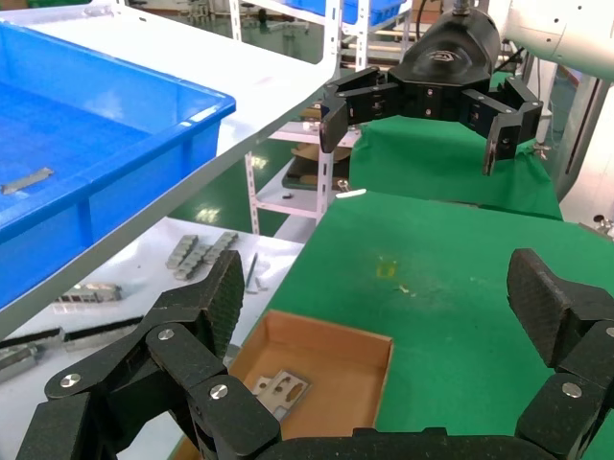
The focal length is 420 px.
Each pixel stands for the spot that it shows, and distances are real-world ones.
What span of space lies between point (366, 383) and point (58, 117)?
48.4cm

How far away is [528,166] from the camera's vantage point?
1.306 m

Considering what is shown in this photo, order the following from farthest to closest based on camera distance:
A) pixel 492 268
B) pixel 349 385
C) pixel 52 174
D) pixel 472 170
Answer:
pixel 472 170 → pixel 492 268 → pixel 349 385 → pixel 52 174

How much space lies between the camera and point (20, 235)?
0.263 m

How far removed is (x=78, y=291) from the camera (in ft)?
2.766

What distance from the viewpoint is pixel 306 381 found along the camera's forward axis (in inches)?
21.25

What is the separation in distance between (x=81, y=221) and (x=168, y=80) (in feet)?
0.641

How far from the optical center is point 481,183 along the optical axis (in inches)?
54.55

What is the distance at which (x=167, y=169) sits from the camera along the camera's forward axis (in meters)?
0.385

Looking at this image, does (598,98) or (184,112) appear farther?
(598,98)

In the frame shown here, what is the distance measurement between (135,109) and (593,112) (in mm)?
1840

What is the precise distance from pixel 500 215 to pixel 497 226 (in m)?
0.056

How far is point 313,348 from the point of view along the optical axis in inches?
23.45

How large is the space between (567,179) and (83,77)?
193.6 cm

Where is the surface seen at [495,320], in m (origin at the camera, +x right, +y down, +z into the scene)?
(0.303, 0.146, 0.642)

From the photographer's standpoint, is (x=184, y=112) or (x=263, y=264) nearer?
(x=184, y=112)

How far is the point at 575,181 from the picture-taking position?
5.822 ft

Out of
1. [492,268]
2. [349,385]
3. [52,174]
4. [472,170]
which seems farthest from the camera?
[472,170]

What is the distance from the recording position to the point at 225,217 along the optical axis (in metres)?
2.314

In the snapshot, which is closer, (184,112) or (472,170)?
(184,112)

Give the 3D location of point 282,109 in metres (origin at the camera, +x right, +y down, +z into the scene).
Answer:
(-0.033, -0.171, 0.602)

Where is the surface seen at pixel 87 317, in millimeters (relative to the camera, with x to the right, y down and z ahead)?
(-405, 164, 811)

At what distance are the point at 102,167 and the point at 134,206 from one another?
58mm
